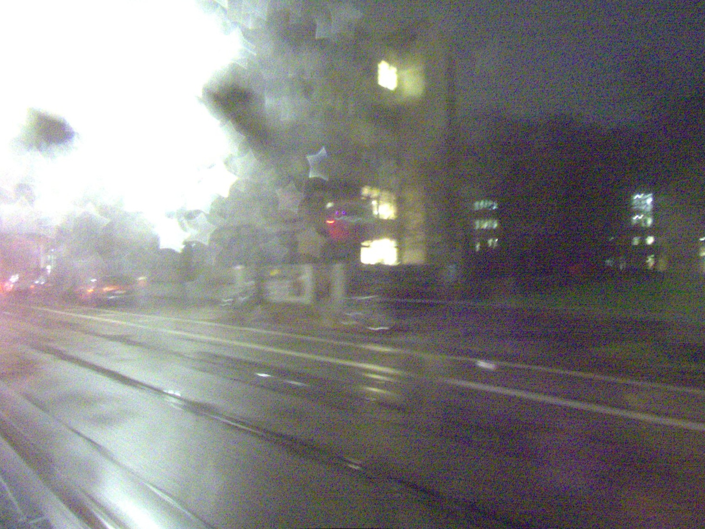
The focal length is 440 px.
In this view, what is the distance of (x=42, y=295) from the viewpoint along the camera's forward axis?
29071mm

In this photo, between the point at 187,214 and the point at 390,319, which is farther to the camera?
the point at 187,214

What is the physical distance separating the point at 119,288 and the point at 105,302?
2.76ft

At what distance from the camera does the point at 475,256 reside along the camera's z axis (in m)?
54.8

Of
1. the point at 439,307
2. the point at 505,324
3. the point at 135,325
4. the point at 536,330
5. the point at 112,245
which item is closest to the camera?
the point at 536,330

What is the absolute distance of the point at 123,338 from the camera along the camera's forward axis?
10.5m

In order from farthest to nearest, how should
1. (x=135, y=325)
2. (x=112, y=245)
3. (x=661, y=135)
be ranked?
(x=112, y=245)
(x=135, y=325)
(x=661, y=135)

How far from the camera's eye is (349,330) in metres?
11.3

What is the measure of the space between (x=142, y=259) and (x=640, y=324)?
50.9m

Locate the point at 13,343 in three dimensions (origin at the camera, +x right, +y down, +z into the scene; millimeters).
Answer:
(-7627, 1727, 9874)

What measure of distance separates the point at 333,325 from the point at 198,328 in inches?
154

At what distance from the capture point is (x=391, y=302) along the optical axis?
55.3 feet

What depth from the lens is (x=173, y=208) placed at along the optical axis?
46160mm

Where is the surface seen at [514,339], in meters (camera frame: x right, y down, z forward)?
(3.52, 1.57, 9.57)

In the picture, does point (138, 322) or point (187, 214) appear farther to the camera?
point (187, 214)

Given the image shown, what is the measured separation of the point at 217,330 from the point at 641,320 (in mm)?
11011

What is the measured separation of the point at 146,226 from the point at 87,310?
110 feet

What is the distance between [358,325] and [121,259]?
52.3m

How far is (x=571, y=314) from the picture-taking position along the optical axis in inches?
497

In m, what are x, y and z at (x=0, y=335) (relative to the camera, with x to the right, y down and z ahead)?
(-9.05, 1.77, 11.28)

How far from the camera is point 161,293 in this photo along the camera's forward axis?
28003 millimetres

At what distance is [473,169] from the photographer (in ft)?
62.7

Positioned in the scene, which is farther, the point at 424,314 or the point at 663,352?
the point at 424,314
